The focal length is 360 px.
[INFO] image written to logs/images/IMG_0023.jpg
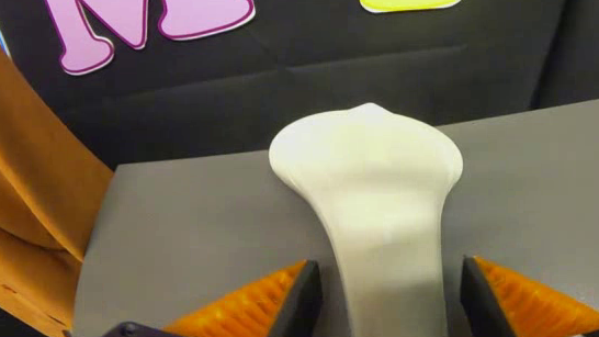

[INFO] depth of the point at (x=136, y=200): 267 mm
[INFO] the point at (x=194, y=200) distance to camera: 250 mm
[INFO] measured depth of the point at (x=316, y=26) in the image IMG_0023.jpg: 529 mm
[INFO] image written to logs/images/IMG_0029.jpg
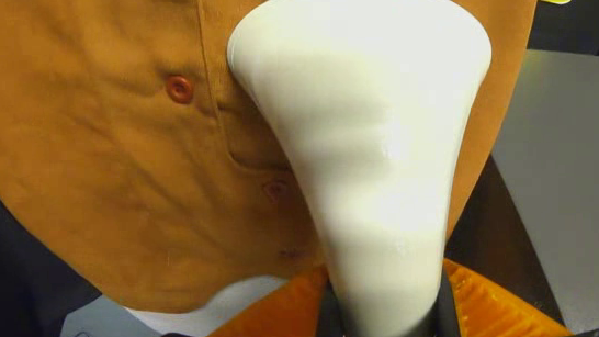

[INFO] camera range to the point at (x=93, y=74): 156 mm
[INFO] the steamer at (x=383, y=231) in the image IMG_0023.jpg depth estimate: 176 mm
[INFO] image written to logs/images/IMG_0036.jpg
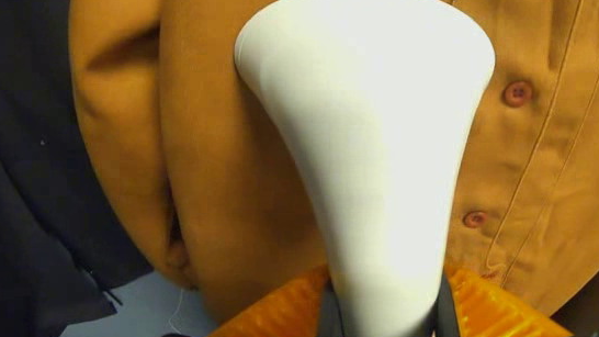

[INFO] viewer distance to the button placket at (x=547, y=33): 130 mm
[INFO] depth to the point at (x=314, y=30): 117 mm
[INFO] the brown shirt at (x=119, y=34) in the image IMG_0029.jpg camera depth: 141 mm
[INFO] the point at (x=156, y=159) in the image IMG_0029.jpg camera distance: 195 mm
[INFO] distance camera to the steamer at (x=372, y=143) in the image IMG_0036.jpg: 109 mm
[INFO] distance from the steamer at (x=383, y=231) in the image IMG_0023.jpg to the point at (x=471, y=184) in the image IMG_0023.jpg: 71 mm
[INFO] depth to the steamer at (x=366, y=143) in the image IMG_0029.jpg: 107 mm
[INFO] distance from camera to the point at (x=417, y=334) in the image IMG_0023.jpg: 140 mm
